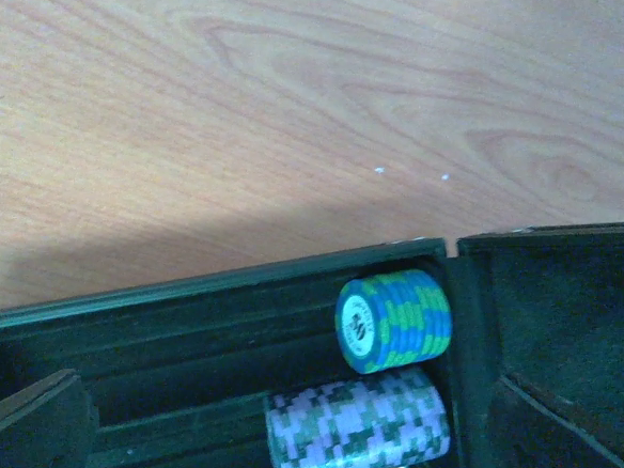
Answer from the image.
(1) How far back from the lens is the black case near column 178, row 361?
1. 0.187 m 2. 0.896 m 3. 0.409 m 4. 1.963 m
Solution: 1.
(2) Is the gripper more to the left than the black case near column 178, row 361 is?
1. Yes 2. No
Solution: 2.
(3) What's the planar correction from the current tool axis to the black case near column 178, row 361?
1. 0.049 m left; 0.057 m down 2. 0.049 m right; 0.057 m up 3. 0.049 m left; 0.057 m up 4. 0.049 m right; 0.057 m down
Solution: 1.
